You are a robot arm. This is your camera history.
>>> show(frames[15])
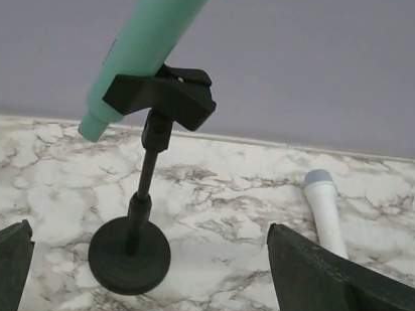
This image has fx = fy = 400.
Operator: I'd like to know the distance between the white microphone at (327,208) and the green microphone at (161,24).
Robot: ~0.455 m.
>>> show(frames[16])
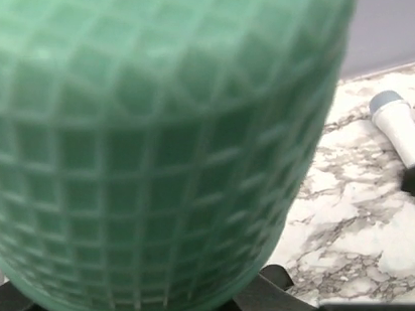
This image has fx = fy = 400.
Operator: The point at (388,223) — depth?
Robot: ~0.511 m.
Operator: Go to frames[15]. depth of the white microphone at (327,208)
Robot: ~0.603 m.
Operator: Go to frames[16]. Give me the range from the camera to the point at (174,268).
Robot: ~0.063 m.
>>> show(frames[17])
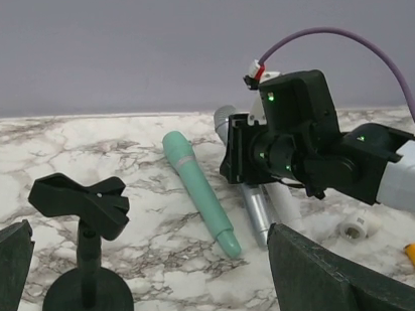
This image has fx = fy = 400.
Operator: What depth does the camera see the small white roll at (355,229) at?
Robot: ~0.621 m.
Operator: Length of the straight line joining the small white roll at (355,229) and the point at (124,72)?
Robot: ~0.452 m.
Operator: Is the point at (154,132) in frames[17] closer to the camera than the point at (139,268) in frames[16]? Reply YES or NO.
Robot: NO.
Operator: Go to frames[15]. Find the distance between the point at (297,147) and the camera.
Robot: ~0.723 m.
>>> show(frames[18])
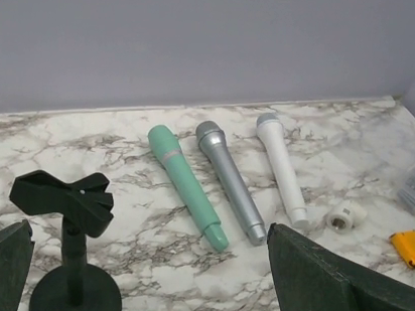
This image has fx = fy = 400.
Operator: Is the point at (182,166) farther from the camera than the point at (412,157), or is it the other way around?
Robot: The point at (412,157).
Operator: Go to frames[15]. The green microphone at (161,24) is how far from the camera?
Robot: ~0.226 m.
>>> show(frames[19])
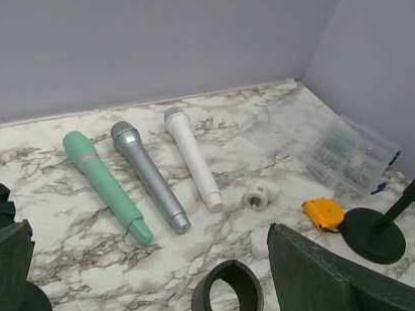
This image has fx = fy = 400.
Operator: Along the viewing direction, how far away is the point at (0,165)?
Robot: ~0.605 m.
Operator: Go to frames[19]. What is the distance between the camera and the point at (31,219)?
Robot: ~0.547 m.
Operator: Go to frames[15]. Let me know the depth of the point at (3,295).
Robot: ~0.115 m.
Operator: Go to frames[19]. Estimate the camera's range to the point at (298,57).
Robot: ~1.007 m.
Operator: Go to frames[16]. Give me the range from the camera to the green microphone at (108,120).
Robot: ~0.043 m.
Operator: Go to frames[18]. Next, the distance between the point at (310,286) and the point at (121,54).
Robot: ~0.614 m.
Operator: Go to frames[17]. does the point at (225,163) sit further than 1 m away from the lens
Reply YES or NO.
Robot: NO.
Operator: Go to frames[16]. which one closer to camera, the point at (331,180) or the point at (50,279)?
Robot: The point at (50,279).
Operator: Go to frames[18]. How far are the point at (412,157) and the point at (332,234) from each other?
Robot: ~0.313 m.
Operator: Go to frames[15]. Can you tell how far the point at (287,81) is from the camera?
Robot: ~0.613 m.
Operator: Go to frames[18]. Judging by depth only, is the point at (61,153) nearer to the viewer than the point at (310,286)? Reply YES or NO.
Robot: NO.
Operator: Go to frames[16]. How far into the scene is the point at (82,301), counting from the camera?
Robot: ~0.069 m.
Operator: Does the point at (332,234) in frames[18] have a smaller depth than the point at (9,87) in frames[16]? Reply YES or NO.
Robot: NO.
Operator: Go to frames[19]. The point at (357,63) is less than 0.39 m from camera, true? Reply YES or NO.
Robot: NO.
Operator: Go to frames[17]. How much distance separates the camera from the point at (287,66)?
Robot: ~0.786 m.
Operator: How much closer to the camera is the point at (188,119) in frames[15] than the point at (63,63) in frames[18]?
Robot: 0.344 m.
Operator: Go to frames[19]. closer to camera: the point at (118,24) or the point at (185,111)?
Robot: The point at (118,24).
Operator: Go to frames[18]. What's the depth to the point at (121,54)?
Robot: ~0.661 m.
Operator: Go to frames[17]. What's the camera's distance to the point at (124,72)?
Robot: ~0.681 m.
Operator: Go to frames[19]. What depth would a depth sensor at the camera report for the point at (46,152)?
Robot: ~0.651 m.
